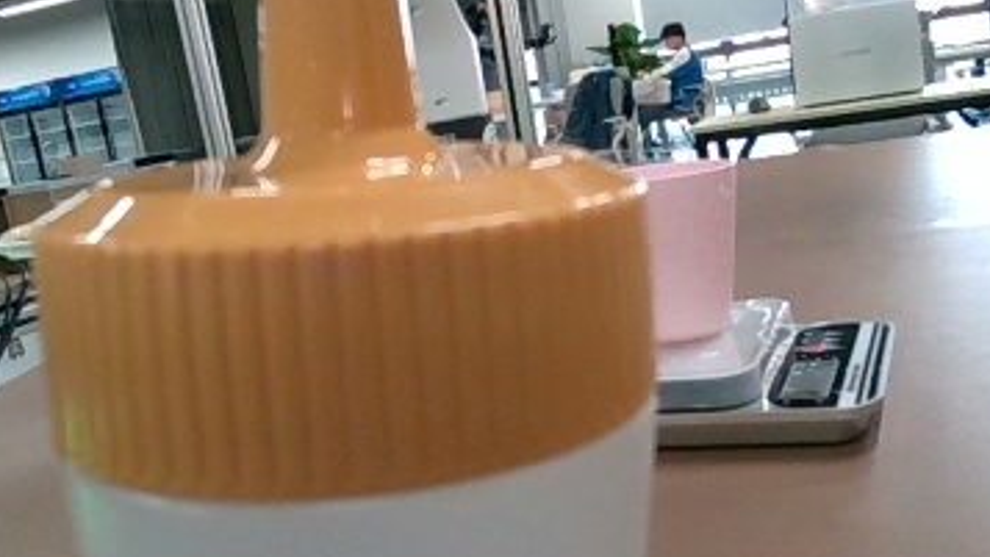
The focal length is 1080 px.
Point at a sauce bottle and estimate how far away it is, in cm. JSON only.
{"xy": [350, 538], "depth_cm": 7.4}
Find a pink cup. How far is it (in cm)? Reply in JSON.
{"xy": [691, 256], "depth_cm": 51.7}
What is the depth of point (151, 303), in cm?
7.4
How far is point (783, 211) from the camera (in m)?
1.13
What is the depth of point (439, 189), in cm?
7.8
